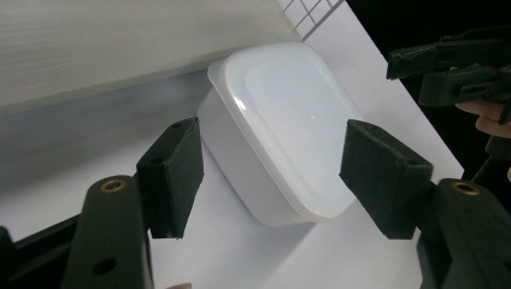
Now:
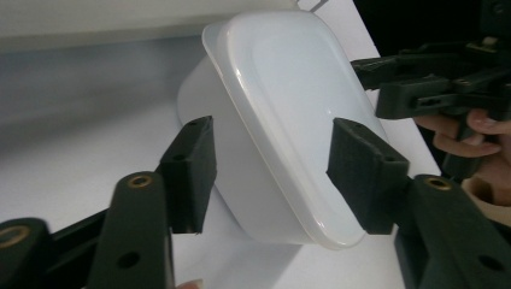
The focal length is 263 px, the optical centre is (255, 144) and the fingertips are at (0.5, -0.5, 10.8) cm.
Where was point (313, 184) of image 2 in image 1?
[300, 176]
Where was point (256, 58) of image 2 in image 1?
[248, 82]
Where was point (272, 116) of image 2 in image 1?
[263, 123]
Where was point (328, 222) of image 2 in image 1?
[312, 200]
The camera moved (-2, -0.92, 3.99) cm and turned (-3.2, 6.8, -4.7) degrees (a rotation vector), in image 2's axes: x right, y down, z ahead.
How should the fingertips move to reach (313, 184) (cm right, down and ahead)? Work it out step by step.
Match in image 1: (300, 176)
Lens distortion: small
Corrected for the turn = (300, 176) rotated by (3.2, -6.8, 4.7) degrees = (266, 163)
Parallax in x = 266 − 313 = -47 px
Pixels from centre = 266 − 255 = 11 px
Depth = (focal length × move right − pixels from centre × move ahead) / parallax = (263 × (-2) − 11 × 3.99) / (-47) = (-526 − 43.89) / (-47) = -569.89 / (-47) = 12.1 cm
Right of the camera = (x − centre x) × depth / focal length = (313 − 255) × 12.1 / 263 = 2.7 cm
Down from the camera = (y − centre y) × depth / focal length = (184 − 144) × 12.1 / 263 = 1.8 cm
From the fingertips = (right, down, depth) − fingertips = (2.7, 1.8, 12.1) − (0.5, -0.5, 10.8) = (2.2, 2.3, 1.3) cm
Is that point where the fingertips would close? no
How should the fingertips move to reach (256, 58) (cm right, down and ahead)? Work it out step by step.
Match in image 1: (248, 82)
Lens distortion: small
Corrected for the turn = (248, 82) rotated by (3.2, -6.8, 4.7) degrees = (222, 64)
Parallax in x = 222 − 256 = -34 px
Pixels from centre = 222 − 255 = -33 px
Depth = (focal length × move right − pixels from centre × move ahead) / parallax = (263 × (-2) − (-33) × 3.99) / (-34) = (-526 − (-131.67)) / (-34) = -394.33 / (-34) = 11.6 cm
Right of the camera = (x − centre x) × depth / focal length = (256 − 255) × 11.6 / 263 = 0.0 cm
Down from the camera = (y − centre y) × depth / focal length = (58 − 144) × 11.6 / 263 = -3.8 cm
From the fingertips = (right, down, depth) − fingertips = (0.0, -3.8, 11.6) − (0.5, -0.5, 10.8) = (-0.5, -3.3, 0.8) cm
Is that point where the fingertips would close? no
